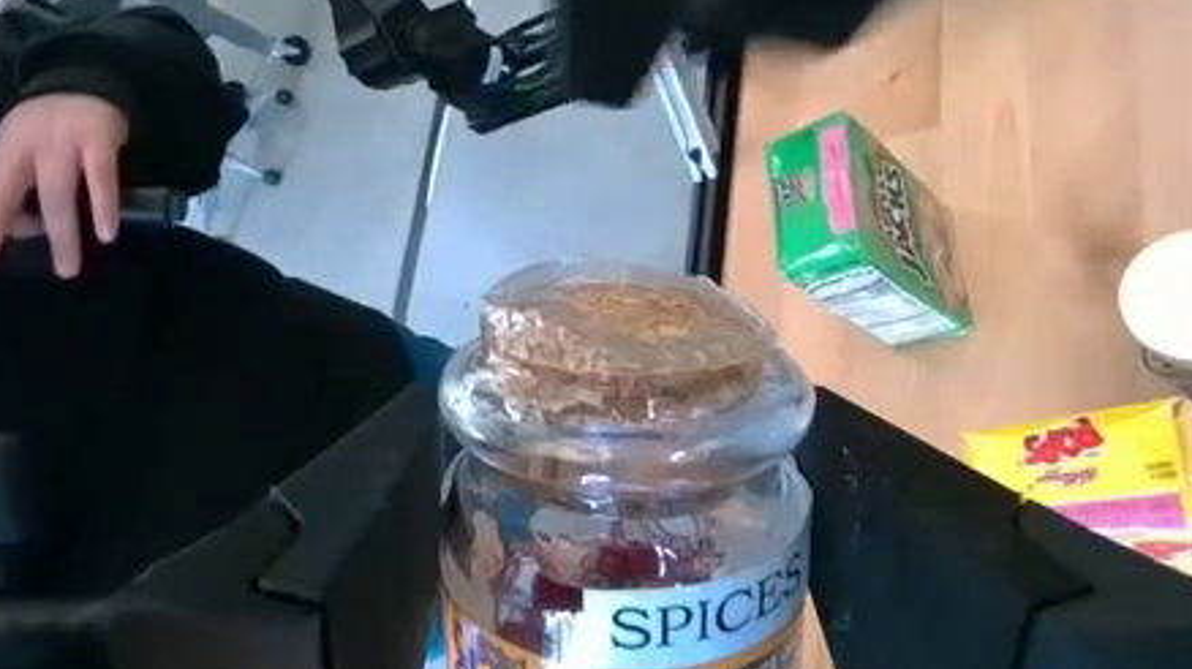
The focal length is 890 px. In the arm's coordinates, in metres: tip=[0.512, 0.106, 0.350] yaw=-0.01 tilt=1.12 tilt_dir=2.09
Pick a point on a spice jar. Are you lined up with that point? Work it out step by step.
Spice jar: at (627, 392)
Spot straight below the gripper: (625, 427)
Gap right in the image: about 0.020 m
Gap up in the image: about -0.008 m, ignoring height (the point only appears above the landing spot because of the viewpoint)
Image right, in the arm's axes = (cos(yaw), sin(yaw)) = (cos(-0.01), sin(-0.01)) = (1.000, -0.010)
Image up, in the arm's axes = (-sin(yaw), cos(yaw)) = (0.010, 1.000)
Move = gap right * image right + gap up * image up = 0.020 * (1.000, -0.010) + (-0.008) * (0.010, 1.000) = (0.020, -0.008) m
New position = tip + move = (0.512, 0.106) + (0.020, -0.008) = (0.532, 0.098) m
Distance to move = sqrt(0.020^2 + (-0.008)^2) = 0.022 m
Lined up (within 0.02 m)? 0.022 >= 0.02, so no
